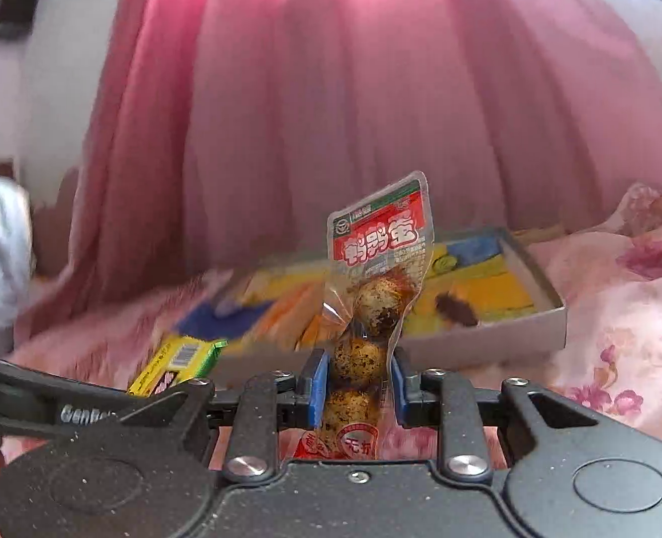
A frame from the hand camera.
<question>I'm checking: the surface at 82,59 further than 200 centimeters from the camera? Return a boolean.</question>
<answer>False</answer>
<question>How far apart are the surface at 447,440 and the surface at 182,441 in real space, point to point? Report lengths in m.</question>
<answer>Around 0.051 meters.</answer>
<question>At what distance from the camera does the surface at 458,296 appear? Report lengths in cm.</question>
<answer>Its depth is about 36.6 centimeters.</answer>
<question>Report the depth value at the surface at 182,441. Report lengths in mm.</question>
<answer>It's 63 millimeters away.</answer>
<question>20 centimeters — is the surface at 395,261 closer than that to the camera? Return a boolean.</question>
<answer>True</answer>
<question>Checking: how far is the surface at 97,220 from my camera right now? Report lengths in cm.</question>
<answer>The surface at 97,220 sits about 57.8 centimeters away.</answer>
